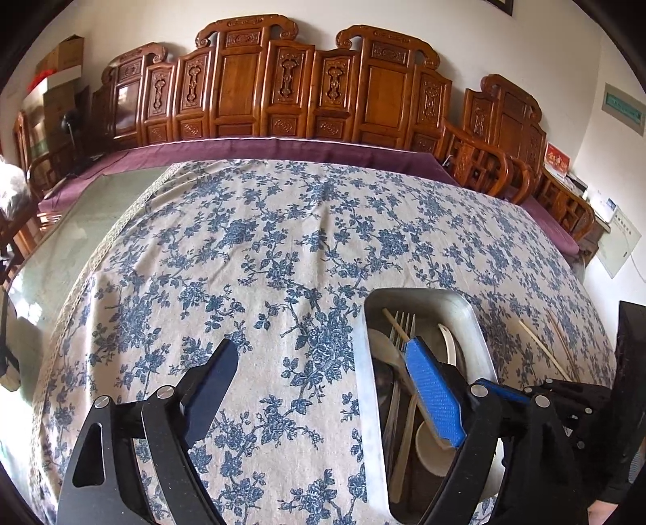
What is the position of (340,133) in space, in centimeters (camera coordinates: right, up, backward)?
(8.7, 67.2, -104.3)

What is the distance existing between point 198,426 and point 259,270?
239 millimetres

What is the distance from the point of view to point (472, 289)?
31.8 cm

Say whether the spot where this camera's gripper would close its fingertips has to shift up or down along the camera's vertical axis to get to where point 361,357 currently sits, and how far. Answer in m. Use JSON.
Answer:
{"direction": "down", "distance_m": 0.034}

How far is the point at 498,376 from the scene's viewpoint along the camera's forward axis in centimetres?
22.5

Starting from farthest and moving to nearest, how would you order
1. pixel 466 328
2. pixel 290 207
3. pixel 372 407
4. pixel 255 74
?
pixel 255 74, pixel 290 207, pixel 466 328, pixel 372 407

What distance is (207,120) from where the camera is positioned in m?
0.957

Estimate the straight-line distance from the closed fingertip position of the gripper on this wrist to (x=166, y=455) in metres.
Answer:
0.097

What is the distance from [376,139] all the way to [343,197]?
827 millimetres

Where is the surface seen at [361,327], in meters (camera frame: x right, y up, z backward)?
(0.033, -0.044, -0.202)

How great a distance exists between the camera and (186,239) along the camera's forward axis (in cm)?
32.4

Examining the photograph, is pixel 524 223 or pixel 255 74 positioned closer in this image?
pixel 524 223

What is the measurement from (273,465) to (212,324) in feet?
0.503

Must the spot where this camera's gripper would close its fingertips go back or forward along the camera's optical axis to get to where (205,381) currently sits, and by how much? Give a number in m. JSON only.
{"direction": "back", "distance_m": 0.047}

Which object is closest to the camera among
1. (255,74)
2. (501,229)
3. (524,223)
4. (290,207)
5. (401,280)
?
(401,280)

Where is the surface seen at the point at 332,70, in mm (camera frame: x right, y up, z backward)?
(46, 955, -866)

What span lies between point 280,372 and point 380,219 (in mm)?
297

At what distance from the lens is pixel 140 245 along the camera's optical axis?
0.306 meters

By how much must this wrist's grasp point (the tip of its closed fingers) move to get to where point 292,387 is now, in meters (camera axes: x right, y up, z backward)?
(-0.027, -0.066, -0.076)

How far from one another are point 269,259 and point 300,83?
1.044 meters

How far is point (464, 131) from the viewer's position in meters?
0.930

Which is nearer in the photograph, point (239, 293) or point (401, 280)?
point (239, 293)

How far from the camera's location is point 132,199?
39.2 centimetres

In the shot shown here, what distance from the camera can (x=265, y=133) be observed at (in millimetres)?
1032

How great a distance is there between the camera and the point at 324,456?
16.6 cm

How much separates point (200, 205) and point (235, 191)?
72mm

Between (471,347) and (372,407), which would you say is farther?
(471,347)
